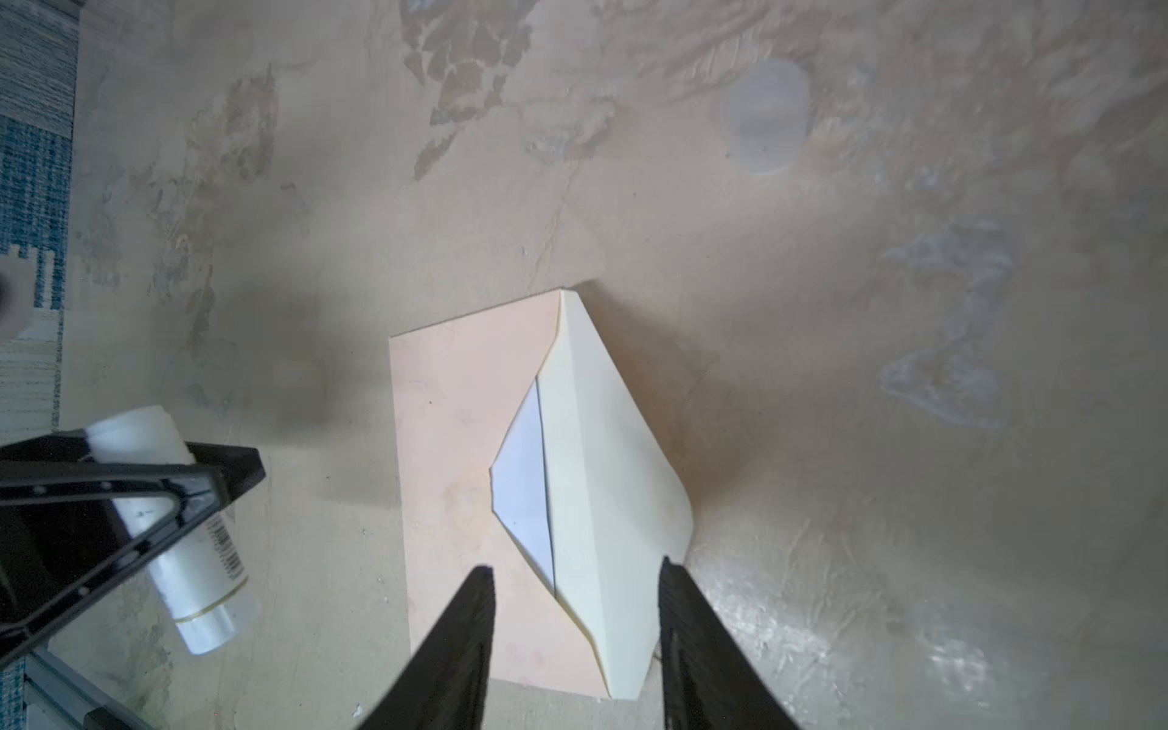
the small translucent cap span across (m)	0.03
